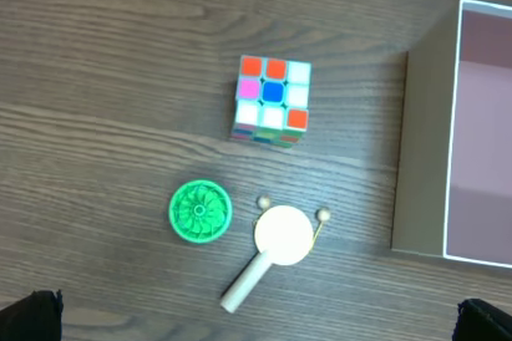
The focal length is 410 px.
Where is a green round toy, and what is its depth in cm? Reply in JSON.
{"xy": [199, 210], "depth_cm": 33.1}
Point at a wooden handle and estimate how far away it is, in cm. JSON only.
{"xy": [252, 274], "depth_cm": 33.5}
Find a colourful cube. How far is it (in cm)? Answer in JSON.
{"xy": [272, 116], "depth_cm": 31.1}
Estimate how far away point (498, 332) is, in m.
0.079
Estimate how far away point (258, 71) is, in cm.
31.5
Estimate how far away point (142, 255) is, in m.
0.344
